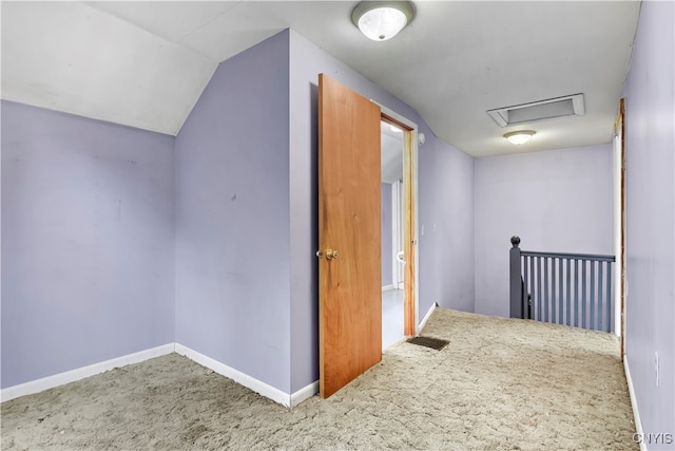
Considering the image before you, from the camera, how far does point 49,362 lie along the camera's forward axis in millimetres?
2268

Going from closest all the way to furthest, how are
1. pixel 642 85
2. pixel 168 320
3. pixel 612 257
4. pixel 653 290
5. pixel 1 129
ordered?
pixel 653 290 → pixel 642 85 → pixel 1 129 → pixel 168 320 → pixel 612 257

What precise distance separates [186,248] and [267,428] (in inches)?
63.5

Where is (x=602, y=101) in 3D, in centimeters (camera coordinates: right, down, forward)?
(246, -114, 316)

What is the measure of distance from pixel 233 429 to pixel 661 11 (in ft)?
8.64

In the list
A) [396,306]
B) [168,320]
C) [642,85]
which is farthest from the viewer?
[396,306]

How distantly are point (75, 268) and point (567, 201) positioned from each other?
601cm

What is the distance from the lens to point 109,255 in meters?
2.56

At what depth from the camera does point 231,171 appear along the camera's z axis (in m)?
2.45

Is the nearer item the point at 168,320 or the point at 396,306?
the point at 168,320

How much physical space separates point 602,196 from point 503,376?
3877mm

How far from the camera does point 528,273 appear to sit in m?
4.13

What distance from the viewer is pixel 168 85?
8.32 ft

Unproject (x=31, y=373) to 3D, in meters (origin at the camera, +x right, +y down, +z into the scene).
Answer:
(-1.97, 0.95, 2.19)

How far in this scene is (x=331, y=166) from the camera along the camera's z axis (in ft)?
7.23

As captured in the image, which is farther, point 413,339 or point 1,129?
point 413,339

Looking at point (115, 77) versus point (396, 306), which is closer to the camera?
point (115, 77)

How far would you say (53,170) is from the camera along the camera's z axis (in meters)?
2.29

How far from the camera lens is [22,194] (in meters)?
2.16

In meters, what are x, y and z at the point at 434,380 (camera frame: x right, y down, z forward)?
(0.67, 1.08, 2.37)

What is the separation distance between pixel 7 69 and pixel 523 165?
599 cm

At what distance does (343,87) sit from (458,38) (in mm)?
766

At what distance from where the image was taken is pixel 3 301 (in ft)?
6.88
